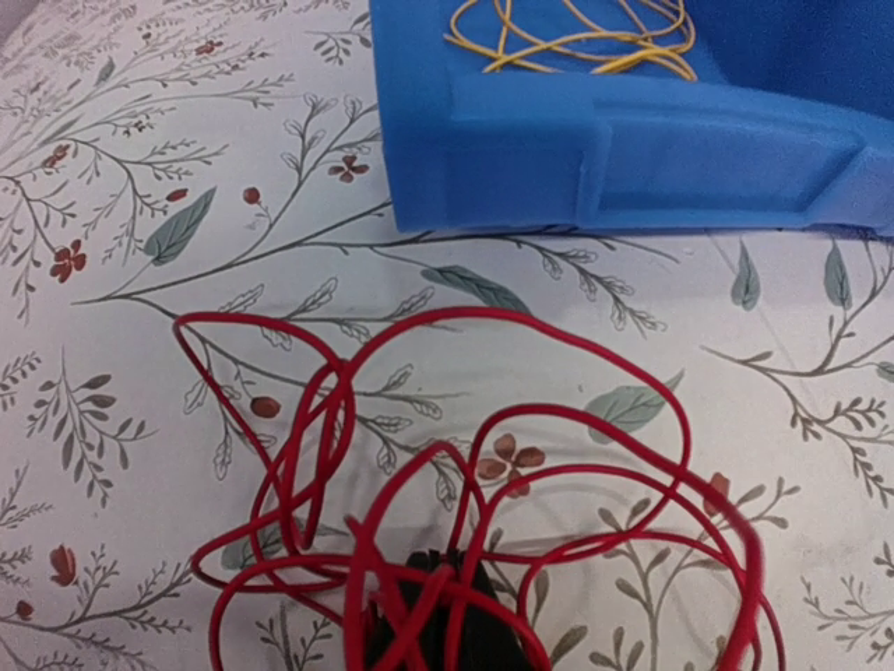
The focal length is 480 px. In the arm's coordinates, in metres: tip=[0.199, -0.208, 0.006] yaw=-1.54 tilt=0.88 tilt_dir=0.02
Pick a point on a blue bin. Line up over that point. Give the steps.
Blue bin: at (777, 140)
Going straight down, the gripper lands at: (444, 568)
Error right in the picture ≈ 0.072 m
Error up in the picture ≈ 0.079 m
Picture right, in the arm's axes = (cos(yaw), sin(yaw)) = (cos(-1.54), sin(-1.54)) = (0.031, -1.000)
Picture up, in the arm's axes = (-sin(yaw), cos(yaw)) = (1.000, 0.031)
Move = error right × picture right + error up × picture up = 0.072 × (0.031, -1.000) + 0.079 × (1.000, 0.031) = (0.081, -0.070) m
Goal = tip + move = (0.199, -0.208) + (0.081, -0.070) = (0.280, -0.278) m
Distance to move = √(0.081² + (-0.070)²) = 0.107 m
Lined up already (within 0.02 m)? 0.107 ≥ 0.02, so no
